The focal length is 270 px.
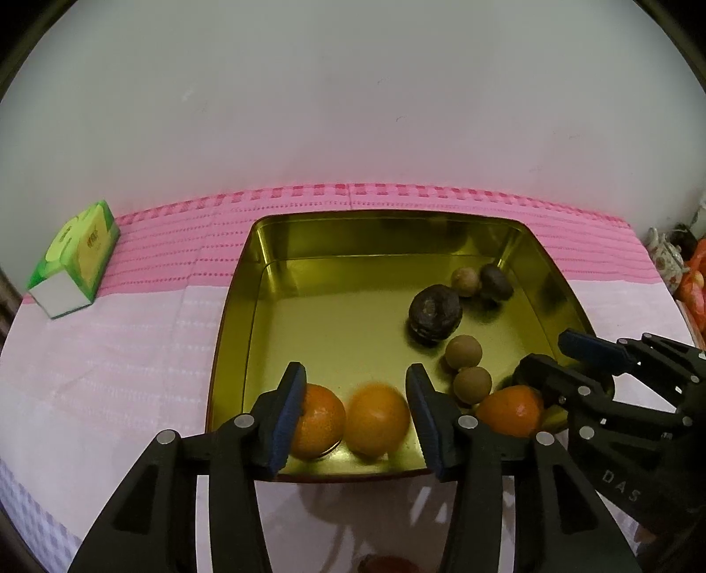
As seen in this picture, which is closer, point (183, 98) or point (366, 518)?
point (366, 518)

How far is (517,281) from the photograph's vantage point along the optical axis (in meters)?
0.223

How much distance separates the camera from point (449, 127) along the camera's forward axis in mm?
262

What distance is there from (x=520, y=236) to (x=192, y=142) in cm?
37.4

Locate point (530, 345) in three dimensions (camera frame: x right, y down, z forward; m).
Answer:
(0.141, 0.039, 0.182)

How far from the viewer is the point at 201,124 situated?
0.759 ft

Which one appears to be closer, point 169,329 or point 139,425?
point 139,425

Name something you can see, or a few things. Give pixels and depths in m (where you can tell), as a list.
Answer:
- blurred orange (377,426): 0.109 m
- golden tin tray (234,318): 0.147 m
- green tissue box (75,260)
- patterned teapot (666,254)

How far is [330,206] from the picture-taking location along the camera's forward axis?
284 mm

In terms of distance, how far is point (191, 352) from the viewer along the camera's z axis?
0.560 ft

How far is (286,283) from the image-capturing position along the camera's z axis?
21.4 centimetres

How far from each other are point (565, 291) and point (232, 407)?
237 mm

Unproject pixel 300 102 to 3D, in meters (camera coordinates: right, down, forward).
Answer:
(-0.059, -0.212, 0.235)

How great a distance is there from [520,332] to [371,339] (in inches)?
4.84

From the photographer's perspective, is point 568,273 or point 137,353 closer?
point 137,353

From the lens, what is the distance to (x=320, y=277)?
0.219m

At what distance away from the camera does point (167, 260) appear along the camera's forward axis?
0.762 ft

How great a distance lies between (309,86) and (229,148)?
0.388ft
